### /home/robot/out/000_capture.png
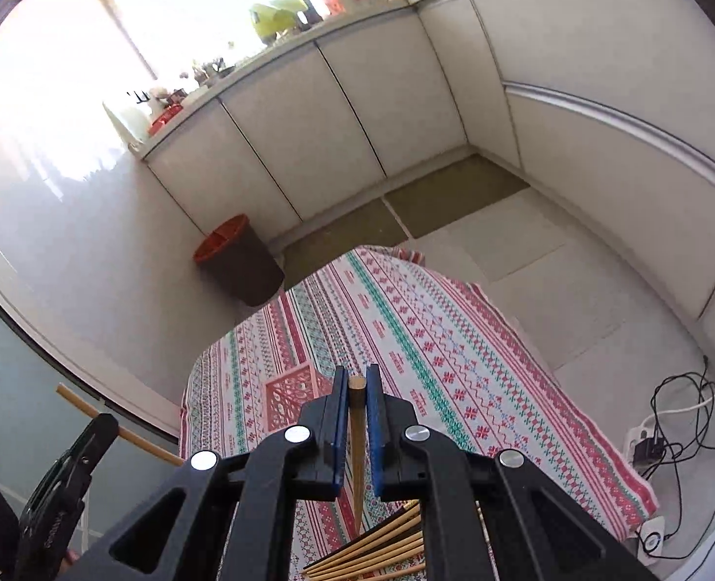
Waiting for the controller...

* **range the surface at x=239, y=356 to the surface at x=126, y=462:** 0.330 meters
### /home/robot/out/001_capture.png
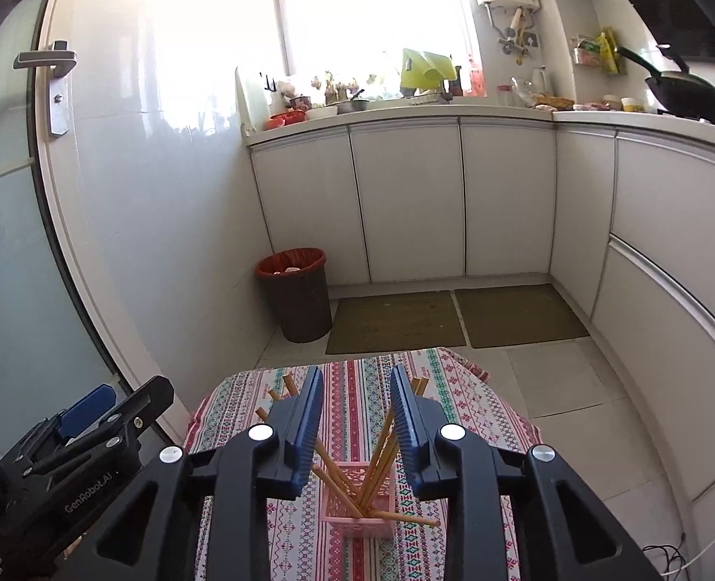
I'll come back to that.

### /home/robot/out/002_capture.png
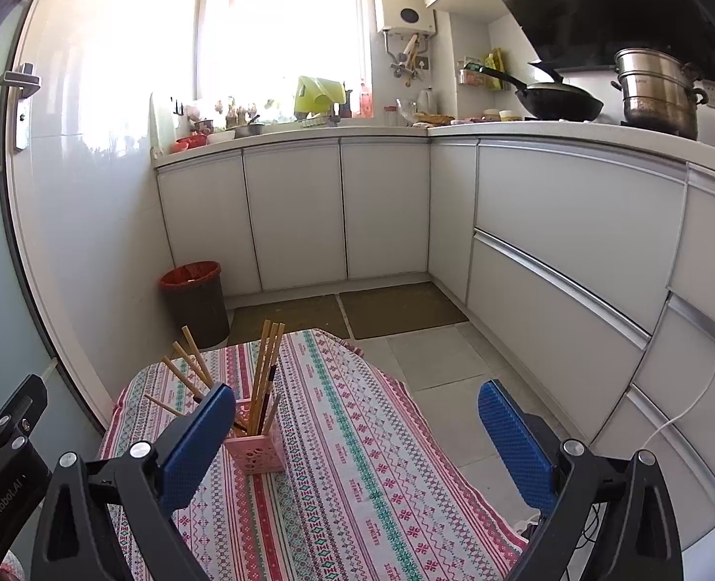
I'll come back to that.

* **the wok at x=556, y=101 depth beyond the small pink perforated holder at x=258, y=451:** 0.301 meters
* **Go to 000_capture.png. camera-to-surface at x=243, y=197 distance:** 1.131 meters
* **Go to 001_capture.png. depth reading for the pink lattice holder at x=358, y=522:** 0.236 meters
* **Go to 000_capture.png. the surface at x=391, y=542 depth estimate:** 0.244 meters
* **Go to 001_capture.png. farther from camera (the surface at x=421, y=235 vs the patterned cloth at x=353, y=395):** the surface at x=421, y=235
